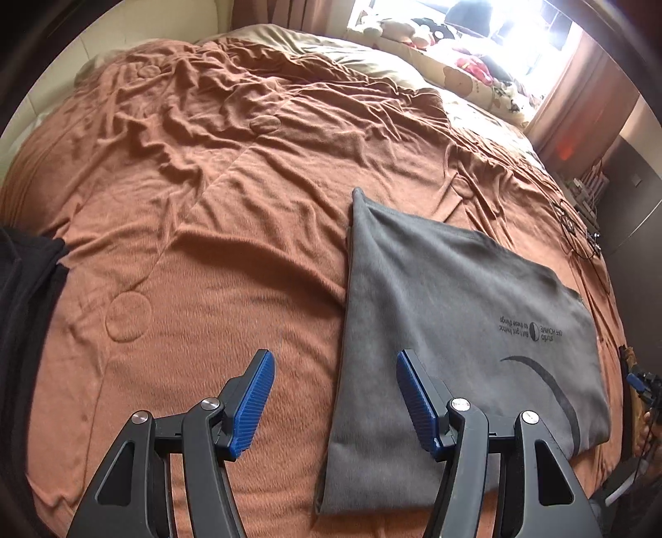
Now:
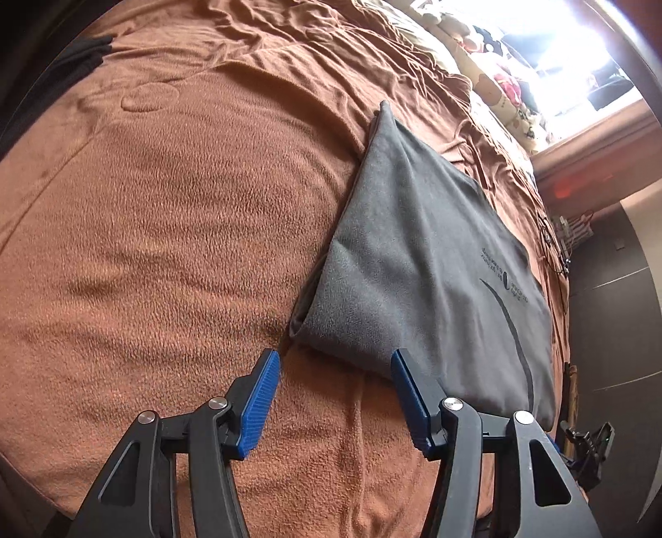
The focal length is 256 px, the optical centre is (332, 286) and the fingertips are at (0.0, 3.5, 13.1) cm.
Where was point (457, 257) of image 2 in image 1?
[469, 365]
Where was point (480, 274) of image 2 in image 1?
[500, 355]
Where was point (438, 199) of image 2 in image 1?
[440, 298]
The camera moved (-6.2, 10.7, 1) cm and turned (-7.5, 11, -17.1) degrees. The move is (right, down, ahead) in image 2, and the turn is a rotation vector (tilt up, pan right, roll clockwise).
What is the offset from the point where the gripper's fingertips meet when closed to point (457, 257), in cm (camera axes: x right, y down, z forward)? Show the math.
Same point in image 1: (469, 365)
Lens distortion: too large to triangulate
Depth by eye ≈ 24.2 cm
Right of the camera ≈ 13.0 cm
Down from the camera ≈ -3.0 cm
Offset = (right, down, depth) − fingertips = (13.0, -3.0, 24.2) − (0.0, 3.5, 13.1) = (13.0, -6.5, 11.1) cm
Between the fingers? no
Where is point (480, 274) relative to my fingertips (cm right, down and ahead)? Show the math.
Same point in image 1: (500, 355)
Lens distortion: too large to triangulate
Depth by eye ≈ 27.3 cm
Right of the camera ≈ 17.9 cm
Down from the camera ≈ -1.5 cm
Offset = (right, down, depth) − fingertips = (17.9, -1.5, 27.3) − (0.0, 3.5, 13.1) = (17.9, -5.0, 14.2) cm
Between the fingers? no
